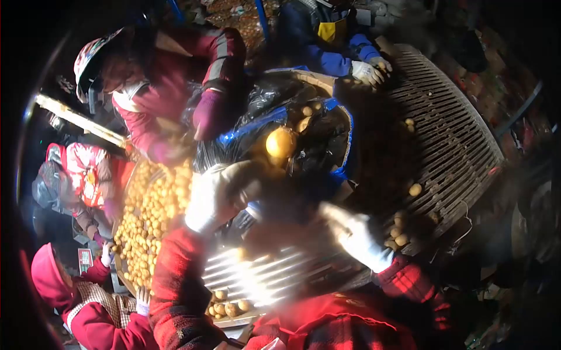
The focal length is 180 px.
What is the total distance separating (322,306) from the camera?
260 mm

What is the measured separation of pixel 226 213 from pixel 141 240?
82.7 cm

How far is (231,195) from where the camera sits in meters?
0.250

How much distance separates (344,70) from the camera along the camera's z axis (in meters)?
0.562

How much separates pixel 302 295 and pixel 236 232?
12.53 inches

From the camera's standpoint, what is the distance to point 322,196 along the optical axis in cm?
34.9

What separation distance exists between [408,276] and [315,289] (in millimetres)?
342

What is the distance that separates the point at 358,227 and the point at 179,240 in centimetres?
28.9

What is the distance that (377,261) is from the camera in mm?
282

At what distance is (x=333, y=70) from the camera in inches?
23.16

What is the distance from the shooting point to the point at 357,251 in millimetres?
296

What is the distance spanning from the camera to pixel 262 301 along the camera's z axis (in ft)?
1.747

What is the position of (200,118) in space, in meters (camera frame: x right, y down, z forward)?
(-0.218, -0.182, 0.359)

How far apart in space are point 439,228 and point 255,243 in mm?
583

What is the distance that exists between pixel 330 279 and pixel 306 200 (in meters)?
0.331

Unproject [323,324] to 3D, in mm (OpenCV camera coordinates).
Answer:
(43, 181, 200)

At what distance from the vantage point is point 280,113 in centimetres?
38.5

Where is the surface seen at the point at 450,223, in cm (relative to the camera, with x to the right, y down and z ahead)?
(55.5, 10.1, 44.2)
